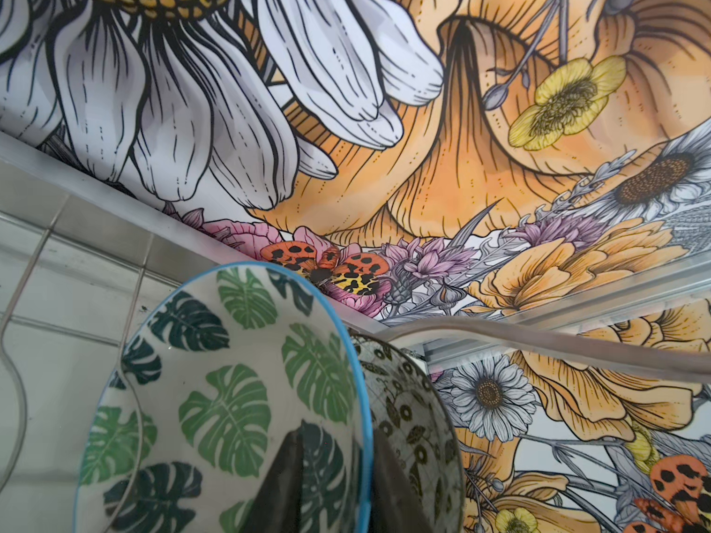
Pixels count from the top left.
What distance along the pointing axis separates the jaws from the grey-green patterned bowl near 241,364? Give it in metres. 0.05 m
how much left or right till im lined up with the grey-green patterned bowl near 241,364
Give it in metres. Left by 0.04 m
